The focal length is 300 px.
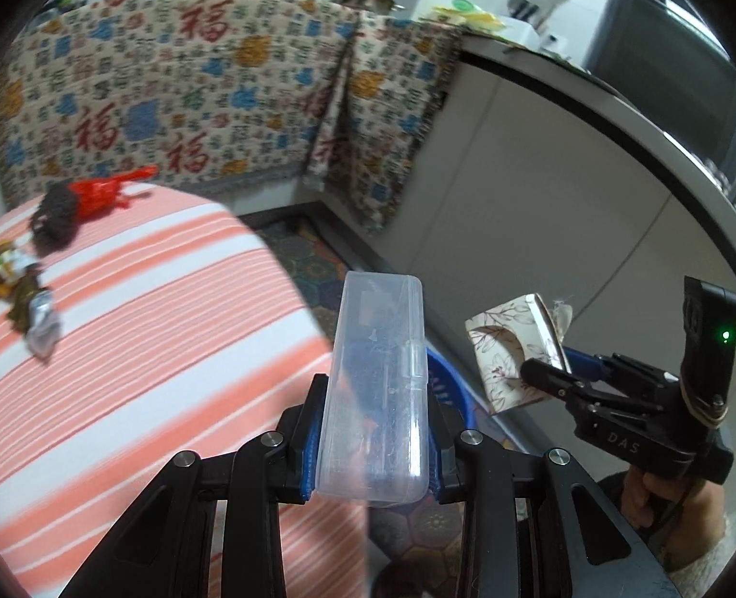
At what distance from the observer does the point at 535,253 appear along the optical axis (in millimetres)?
555

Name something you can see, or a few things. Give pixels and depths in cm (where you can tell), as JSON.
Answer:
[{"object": "red wrapper", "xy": [103, 193]}, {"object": "floral box", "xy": [506, 354], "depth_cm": 20.4}, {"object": "clear plastic box", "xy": [377, 354]}, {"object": "striped table", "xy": [131, 363], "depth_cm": 15.6}]

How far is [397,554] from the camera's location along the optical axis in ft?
1.453

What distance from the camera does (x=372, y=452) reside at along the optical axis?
0.079m

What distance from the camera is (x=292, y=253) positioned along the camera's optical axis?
0.978 m

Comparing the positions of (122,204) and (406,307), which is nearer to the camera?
(406,307)

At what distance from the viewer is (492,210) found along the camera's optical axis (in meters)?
0.600

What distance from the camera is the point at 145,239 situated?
0.767 ft

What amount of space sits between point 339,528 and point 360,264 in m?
0.922

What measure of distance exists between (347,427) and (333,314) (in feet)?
2.522

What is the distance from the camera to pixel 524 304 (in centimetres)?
20.4

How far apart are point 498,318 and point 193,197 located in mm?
351

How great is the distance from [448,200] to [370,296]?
25.01 inches

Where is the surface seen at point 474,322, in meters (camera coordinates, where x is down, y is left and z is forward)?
(0.018, -0.084, 0.226)

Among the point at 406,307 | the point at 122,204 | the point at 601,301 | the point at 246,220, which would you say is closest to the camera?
the point at 406,307

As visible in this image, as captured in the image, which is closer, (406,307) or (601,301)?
(406,307)

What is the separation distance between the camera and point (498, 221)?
0.600 metres

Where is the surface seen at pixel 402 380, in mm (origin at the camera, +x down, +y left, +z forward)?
(27, -11, 95)
